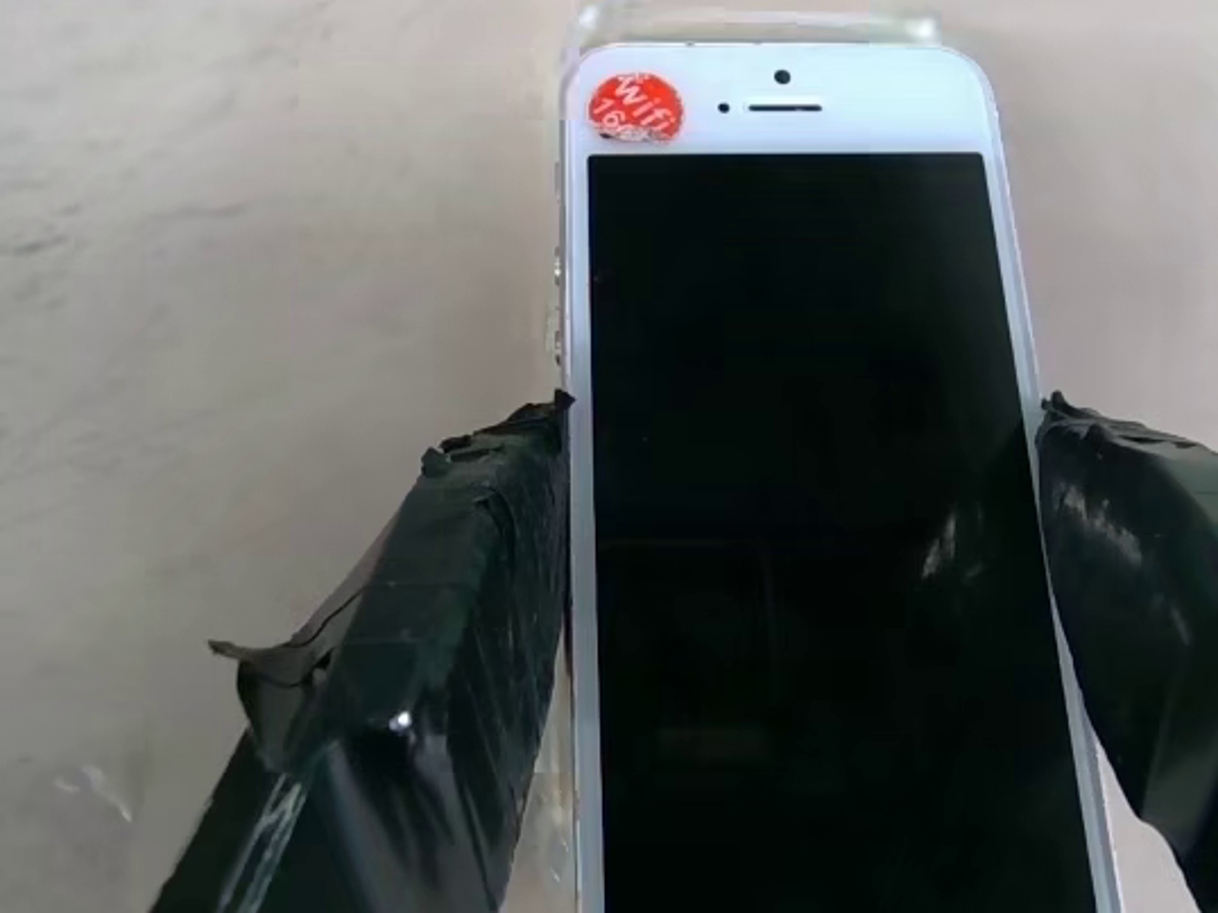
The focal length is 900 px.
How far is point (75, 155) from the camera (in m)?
0.115
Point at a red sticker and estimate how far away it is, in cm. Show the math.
Position in the image: (635, 105)
Edges: (587, 107), (682, 107)
Span in the image = 682 - 587 = 95 px
True span ≈ 1.2 cm
Depth = focal length * true span / span in the image = 900 * 1.2 / 95 = 11.4 cm
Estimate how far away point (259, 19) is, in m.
0.122
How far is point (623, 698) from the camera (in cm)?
9.1
